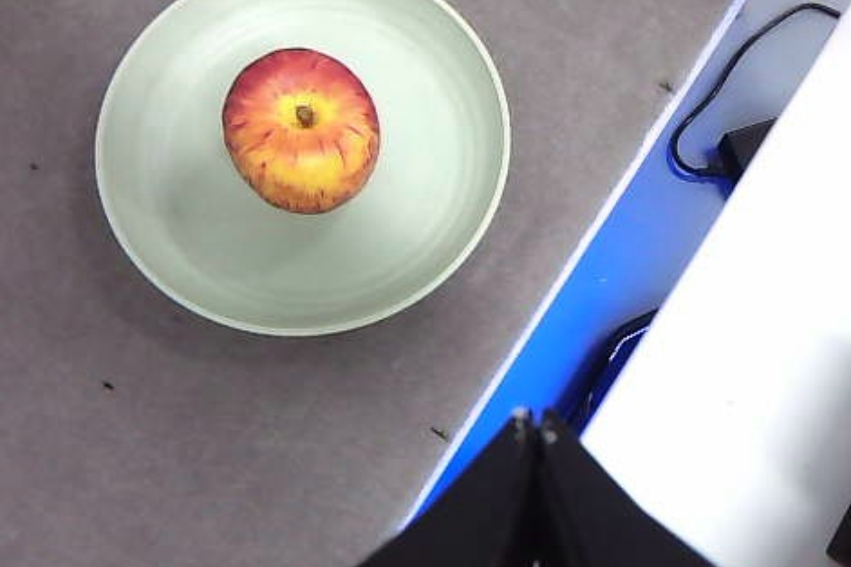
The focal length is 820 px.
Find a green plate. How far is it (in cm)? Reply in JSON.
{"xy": [264, 269], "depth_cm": 41.2}
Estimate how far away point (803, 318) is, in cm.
41.9
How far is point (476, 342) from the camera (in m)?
0.409
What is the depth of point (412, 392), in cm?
40.1
